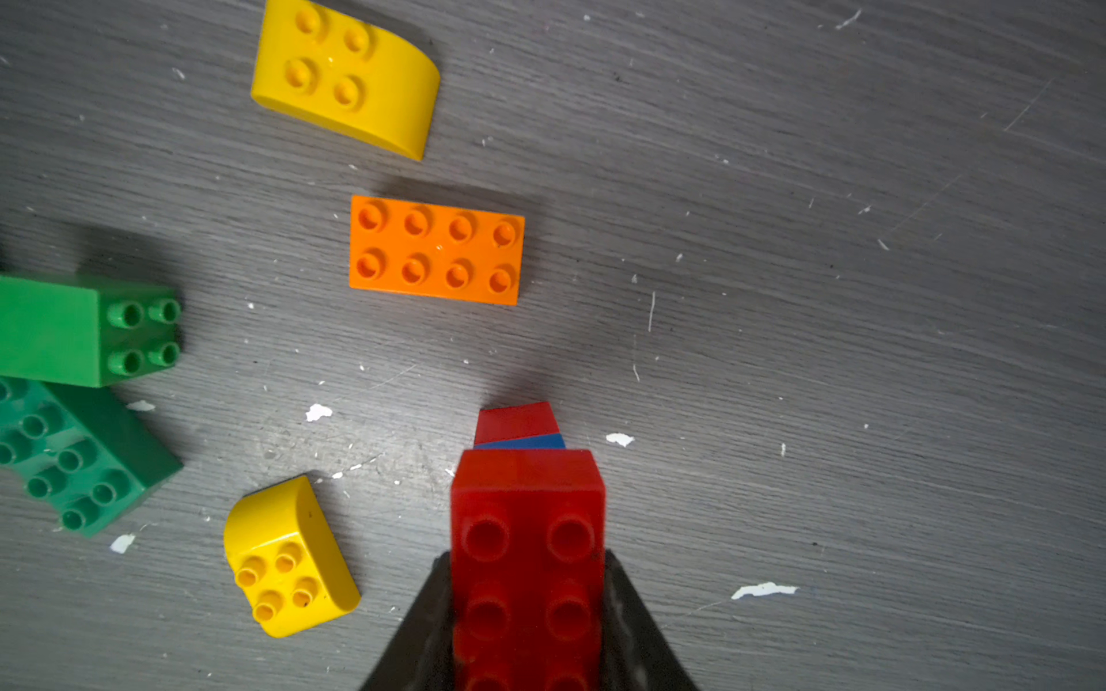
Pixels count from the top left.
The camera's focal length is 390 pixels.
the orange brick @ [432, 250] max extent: 60 millimeters
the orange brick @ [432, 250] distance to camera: 140 millimeters
